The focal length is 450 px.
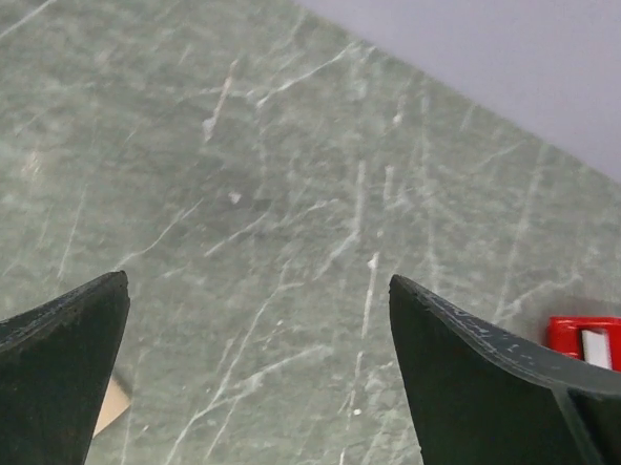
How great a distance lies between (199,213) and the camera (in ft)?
1.458

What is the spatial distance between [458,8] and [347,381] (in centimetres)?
43.9

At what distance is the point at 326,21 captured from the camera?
1.875 ft

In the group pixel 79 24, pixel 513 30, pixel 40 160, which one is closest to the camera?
pixel 40 160

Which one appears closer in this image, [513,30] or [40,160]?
[40,160]

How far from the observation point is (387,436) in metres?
0.495

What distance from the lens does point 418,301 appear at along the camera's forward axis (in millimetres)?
121

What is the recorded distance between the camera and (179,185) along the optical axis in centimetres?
44.1

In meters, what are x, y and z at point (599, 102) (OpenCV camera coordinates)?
(0.389, -0.176, 0.638)

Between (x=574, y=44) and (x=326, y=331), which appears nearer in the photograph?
(x=326, y=331)

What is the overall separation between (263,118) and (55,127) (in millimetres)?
211

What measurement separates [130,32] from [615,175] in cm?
77.6

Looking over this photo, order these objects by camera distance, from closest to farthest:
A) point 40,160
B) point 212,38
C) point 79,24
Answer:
1. point 40,160
2. point 79,24
3. point 212,38

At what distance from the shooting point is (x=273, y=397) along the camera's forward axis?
0.444m

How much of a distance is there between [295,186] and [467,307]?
0.886 feet

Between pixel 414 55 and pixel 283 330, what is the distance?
0.403 metres

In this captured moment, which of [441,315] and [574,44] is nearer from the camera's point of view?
[441,315]

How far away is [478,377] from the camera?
8.6 cm

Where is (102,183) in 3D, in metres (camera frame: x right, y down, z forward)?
(-0.193, -0.046, 0.406)

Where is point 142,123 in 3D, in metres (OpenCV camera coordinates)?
(-0.166, -0.108, 0.435)

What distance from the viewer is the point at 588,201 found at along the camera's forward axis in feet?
2.469

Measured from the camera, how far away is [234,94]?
490 millimetres

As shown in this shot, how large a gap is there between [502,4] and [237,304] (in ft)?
1.447
